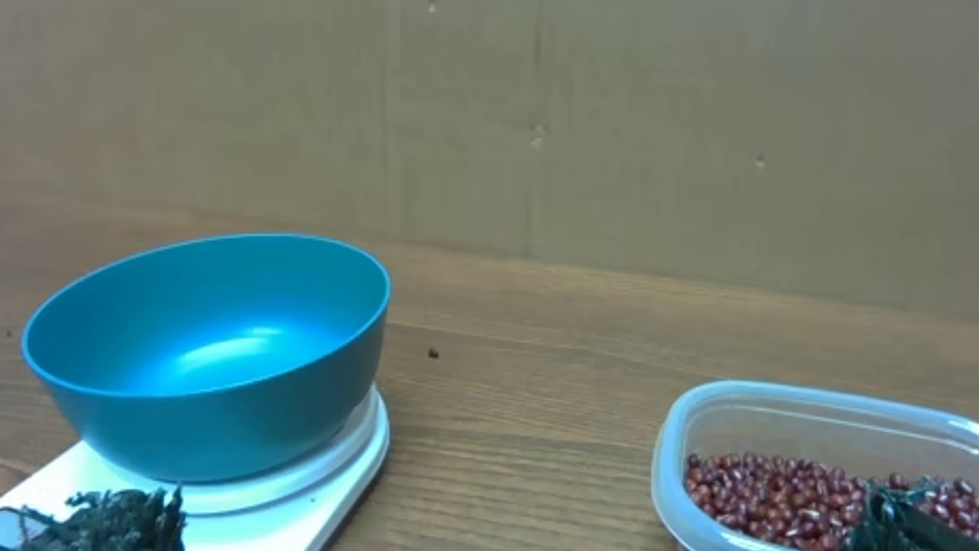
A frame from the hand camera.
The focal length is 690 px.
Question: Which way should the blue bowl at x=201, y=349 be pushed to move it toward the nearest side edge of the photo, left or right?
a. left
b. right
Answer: a

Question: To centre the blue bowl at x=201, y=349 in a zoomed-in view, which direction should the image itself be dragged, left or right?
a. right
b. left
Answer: a

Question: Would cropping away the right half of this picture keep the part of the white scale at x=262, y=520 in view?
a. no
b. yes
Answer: b

